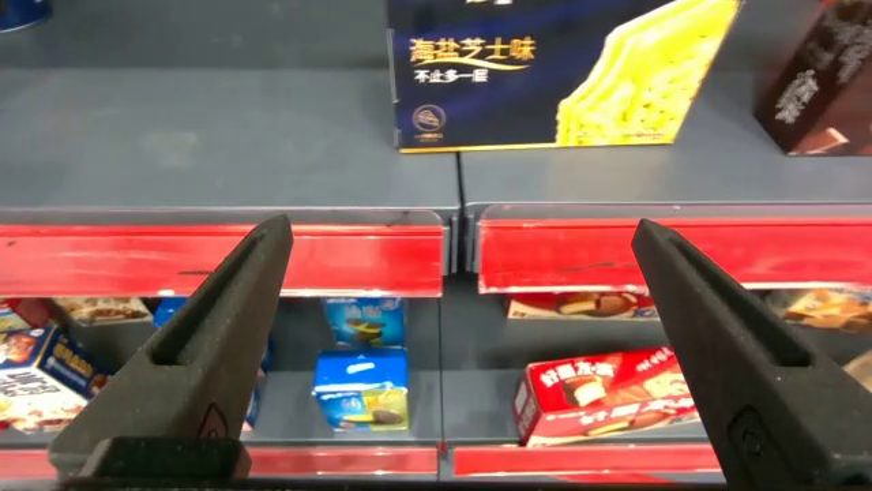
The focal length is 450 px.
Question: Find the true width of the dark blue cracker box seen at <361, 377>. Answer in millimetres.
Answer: 93 mm

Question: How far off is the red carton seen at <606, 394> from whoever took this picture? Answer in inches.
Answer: 18.2 in

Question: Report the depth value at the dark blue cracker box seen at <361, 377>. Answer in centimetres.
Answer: 45.3 cm

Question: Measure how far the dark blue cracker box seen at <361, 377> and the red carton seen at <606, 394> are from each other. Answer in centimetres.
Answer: 25.5 cm

